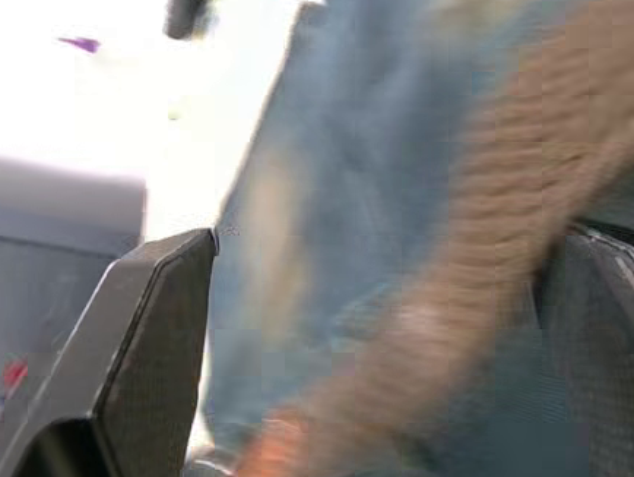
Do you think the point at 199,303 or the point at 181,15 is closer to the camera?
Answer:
point at 199,303
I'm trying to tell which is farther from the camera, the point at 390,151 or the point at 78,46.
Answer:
point at 78,46
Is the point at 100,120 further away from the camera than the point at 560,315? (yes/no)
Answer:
yes
